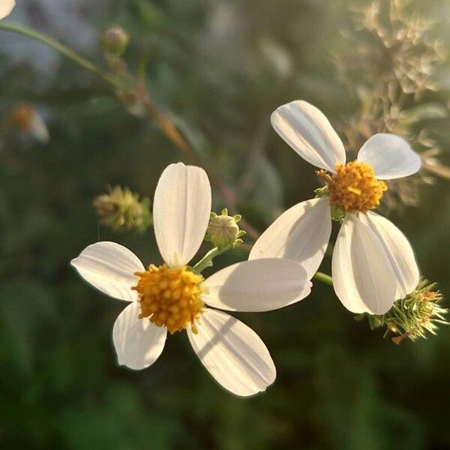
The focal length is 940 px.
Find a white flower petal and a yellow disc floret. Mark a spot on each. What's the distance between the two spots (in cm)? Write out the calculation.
White flower petal: pixel (256, 286), depth ≈ 11.5 cm
Yellow disc floret: pixel (169, 296), depth ≈ 11.9 cm
Gap across the image ≈ 1.1 cm
Depth gap = 11.9 - 11.5 = 0.4 cm
Distance = √(gap across the image² + depth gap²) = √(1.1² + 0.4²) = 1.2 cm
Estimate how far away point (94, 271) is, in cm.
12.0
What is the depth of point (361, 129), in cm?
14.9
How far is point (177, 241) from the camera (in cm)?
12.0
